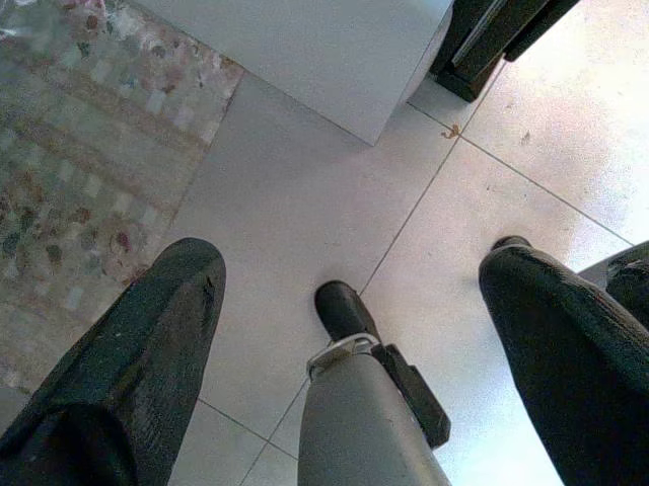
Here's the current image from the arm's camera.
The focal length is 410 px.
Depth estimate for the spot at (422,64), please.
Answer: 34.6 centimeters
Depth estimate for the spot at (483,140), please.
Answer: 64.9 centimeters
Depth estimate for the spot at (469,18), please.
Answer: 46.8 centimeters
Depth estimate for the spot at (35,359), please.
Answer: 67.2 centimeters
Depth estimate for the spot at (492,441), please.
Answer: 65.5 centimeters
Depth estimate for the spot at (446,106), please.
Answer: 64.6 centimeters
